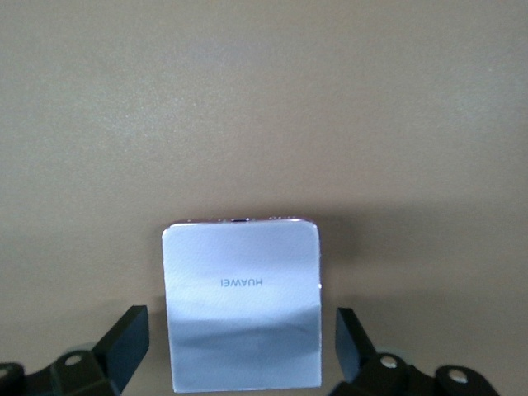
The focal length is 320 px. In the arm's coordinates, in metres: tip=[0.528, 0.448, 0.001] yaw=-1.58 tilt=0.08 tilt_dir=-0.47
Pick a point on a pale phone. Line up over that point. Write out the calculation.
Pale phone: pixel (241, 301)
Going straight down, the gripper lands at: (245, 315)
Error right in the picture ≈ -0.001 m
Error up in the picture ≈ 0.015 m
Picture right, in the arm's axes = (cos(yaw), sin(yaw)) = (cos(-1.58), sin(-1.58)) = (-0.009, -1.000)
Picture up, in the arm's axes = (-sin(yaw), cos(yaw)) = (1.000, -0.009)
Move = error right × picture right + error up × picture up = -0.001 × (-0.009, -1.000) + 0.015 × (1.000, -0.009) = (0.015, 0.001) m
New position = tip + move = (0.528, 0.448) + (0.015, 0.001) = (0.543, 0.449) m
Length of the move = √(0.015² + 0.001²) = 0.015 m
Lined up to begin with (within 0.02 m)? 0.015 < 0.02, so yes
